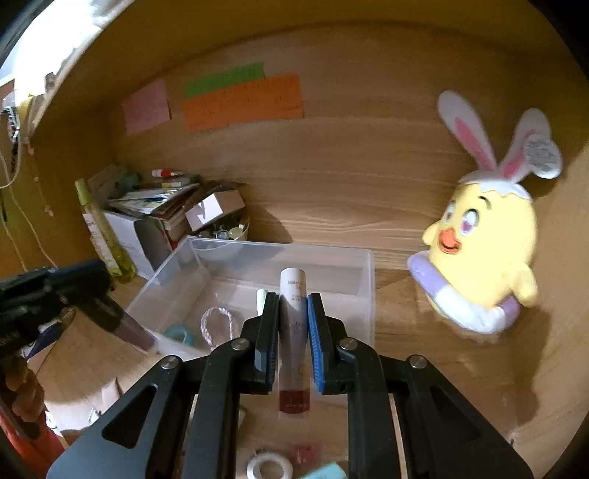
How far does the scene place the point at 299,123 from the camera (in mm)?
280

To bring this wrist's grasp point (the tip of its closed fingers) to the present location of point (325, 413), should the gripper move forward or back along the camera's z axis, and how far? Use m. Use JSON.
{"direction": "forward", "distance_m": 0.047}

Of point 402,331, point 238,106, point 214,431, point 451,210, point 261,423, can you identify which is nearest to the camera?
point 214,431

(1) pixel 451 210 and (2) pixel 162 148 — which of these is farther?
(2) pixel 162 148

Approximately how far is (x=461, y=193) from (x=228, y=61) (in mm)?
353

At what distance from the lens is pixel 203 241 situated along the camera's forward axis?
0.31 m

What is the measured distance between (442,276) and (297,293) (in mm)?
175

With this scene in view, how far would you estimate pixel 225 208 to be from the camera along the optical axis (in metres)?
0.33

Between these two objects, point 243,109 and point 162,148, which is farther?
point 162,148

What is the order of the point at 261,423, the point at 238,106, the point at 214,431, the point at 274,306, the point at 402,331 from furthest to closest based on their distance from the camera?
the point at 238,106 → the point at 402,331 → the point at 261,423 → the point at 274,306 → the point at 214,431

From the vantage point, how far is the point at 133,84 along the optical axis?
0.936 feet

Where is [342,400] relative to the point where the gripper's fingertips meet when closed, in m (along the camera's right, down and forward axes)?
(0.051, 0.118, 0.055)

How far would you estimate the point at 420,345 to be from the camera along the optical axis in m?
0.21

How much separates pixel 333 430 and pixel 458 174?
1.137 feet

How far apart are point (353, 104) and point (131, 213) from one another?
0.36 meters

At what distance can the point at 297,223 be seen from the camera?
14.94 inches

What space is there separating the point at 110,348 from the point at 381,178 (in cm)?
47.8

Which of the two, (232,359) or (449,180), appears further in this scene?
(449,180)

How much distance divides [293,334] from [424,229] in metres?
0.30

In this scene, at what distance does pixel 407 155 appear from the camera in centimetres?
25.8

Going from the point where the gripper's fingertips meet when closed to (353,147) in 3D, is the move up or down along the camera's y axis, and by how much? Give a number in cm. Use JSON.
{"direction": "up", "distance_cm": 16.7}

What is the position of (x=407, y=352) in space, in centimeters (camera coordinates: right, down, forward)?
(13.4, 12.3, 21.3)

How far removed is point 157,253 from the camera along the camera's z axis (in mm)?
332

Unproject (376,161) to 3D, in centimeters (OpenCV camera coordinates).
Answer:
(11.8, -11.4, 28.1)

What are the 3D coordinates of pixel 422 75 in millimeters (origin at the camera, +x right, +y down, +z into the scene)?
(163, -209, 185)

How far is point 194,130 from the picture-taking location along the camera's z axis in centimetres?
32.7

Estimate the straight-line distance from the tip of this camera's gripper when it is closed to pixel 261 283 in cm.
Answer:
20.3
